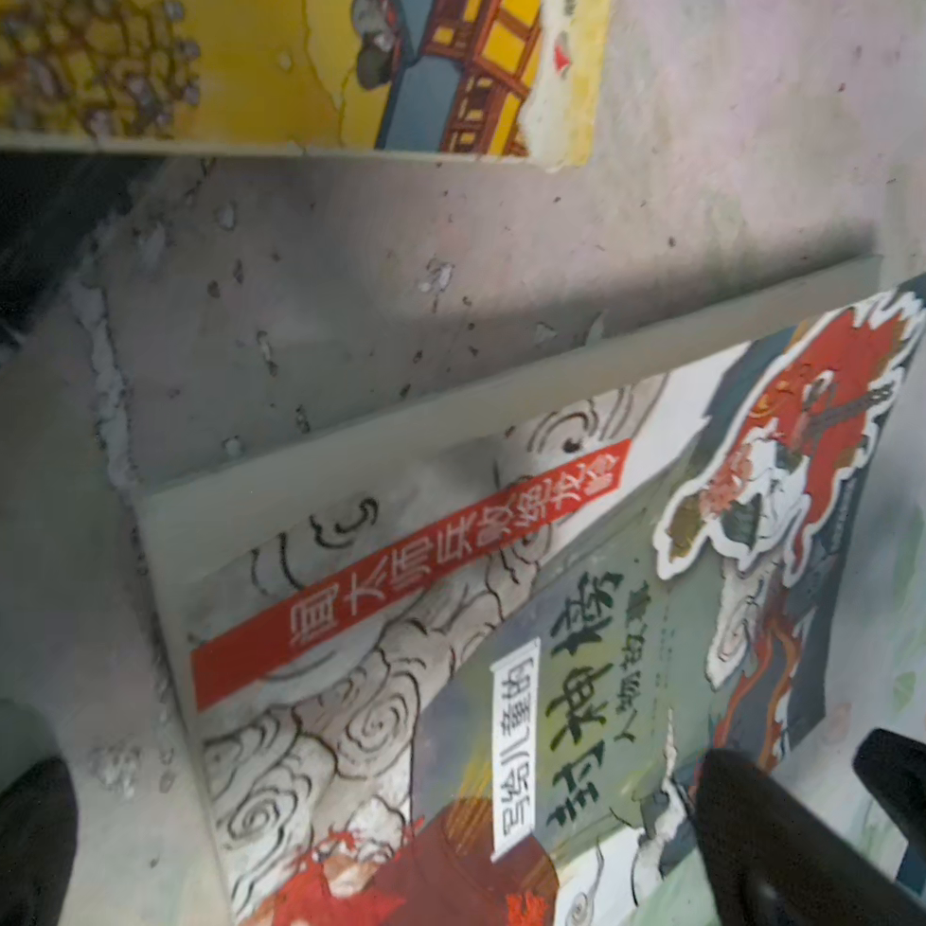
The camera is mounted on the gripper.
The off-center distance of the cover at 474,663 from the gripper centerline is 1.7cm right.
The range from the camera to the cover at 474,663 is 12.8cm.
